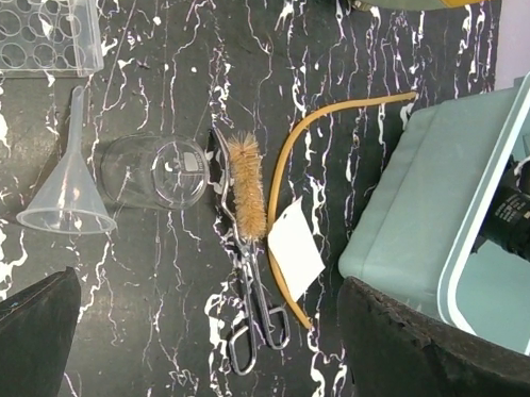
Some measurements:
[request] Which image half, right or left, should the arm drop a lid in so it shares a side with the funnel?
[reply] left
[request] Would swinging the camera right bring the funnel closer to the middle of the image?
[reply] no
